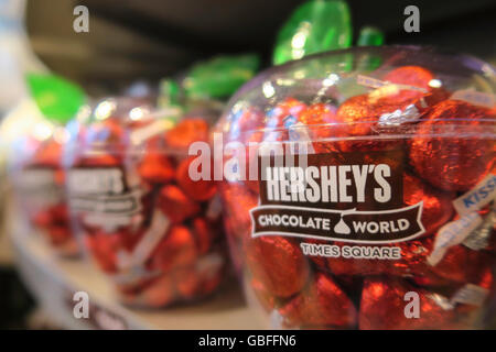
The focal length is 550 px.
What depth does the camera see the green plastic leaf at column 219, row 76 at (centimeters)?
approx. 32 cm
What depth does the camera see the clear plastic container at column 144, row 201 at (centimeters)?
approx. 30 cm
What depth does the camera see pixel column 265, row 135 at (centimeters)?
approx. 24 cm
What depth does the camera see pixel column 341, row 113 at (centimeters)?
approx. 23 cm
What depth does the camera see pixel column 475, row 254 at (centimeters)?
approx. 23 cm
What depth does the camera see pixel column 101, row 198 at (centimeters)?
approx. 31 cm
